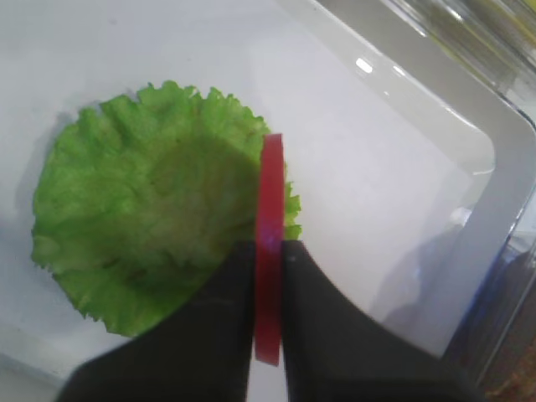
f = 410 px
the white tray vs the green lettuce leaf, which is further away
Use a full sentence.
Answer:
Between the white tray and the green lettuce leaf, the greater distance from the camera belongs to the white tray.
